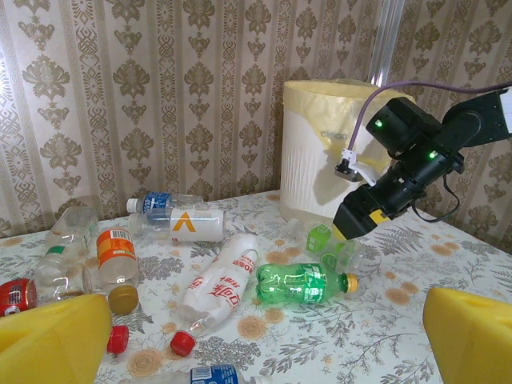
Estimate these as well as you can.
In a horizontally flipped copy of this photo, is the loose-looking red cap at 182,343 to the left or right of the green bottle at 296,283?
Right
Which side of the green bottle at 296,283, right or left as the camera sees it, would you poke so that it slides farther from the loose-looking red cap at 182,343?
Left
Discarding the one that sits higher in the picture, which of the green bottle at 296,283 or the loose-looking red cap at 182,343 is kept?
The loose-looking red cap
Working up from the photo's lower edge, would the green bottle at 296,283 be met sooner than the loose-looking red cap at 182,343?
No
